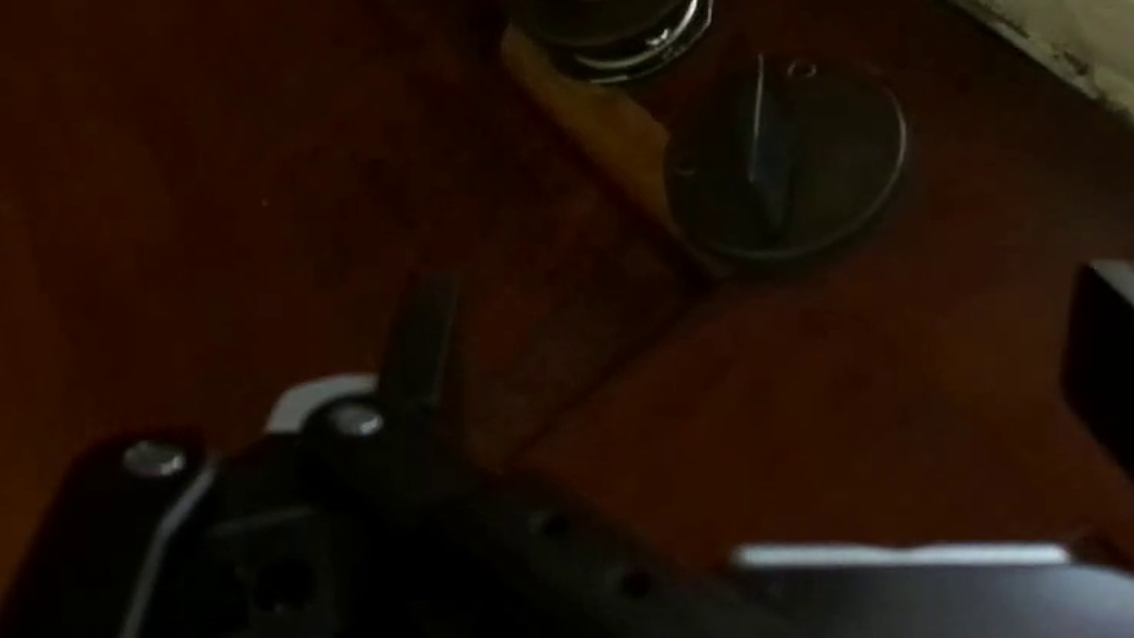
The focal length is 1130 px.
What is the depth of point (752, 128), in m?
0.27
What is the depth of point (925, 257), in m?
0.27
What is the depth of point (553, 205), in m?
0.34
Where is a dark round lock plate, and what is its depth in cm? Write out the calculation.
Location: (789, 145)
Opposite edges: (667, 166), (904, 166)
Size in pixels = 904 − 667 = 237 px
True size ≈ 6.2 cm
Distance from the camera = focal length × true size ÷ size in pixels = 1130 × 6.2 ÷ 237 = 29.6 cm
